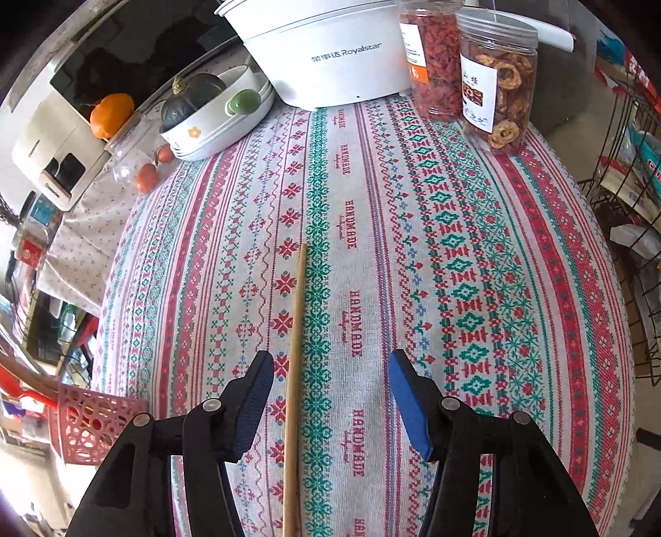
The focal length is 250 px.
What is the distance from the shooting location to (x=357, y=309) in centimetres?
15.0

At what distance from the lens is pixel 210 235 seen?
0.715ft

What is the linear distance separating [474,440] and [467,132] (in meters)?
0.220

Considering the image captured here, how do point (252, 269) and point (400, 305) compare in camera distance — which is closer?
point (400, 305)

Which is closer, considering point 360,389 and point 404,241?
point 360,389

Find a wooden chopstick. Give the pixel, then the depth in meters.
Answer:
(296, 364), 0.148 meters

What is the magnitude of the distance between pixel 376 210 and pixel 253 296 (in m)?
0.106

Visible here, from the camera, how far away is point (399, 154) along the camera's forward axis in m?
0.182

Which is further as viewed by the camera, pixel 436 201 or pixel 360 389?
pixel 436 201

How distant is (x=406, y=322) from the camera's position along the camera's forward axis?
137mm

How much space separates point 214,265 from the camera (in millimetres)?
202

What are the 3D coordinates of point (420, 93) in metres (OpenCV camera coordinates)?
(0.079, -0.177, 0.167)

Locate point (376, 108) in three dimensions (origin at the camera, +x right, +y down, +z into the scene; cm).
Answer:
(4.6, -19.0, 21.3)

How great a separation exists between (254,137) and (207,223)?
5.14 inches

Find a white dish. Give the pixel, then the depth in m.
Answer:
(219, 124), 0.227 m

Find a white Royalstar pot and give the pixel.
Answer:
(331, 46)

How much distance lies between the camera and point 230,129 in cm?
23.8

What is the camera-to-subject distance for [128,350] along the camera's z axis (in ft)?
0.697

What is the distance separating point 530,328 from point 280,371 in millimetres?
152

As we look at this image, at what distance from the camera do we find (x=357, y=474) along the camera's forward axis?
0.113 meters
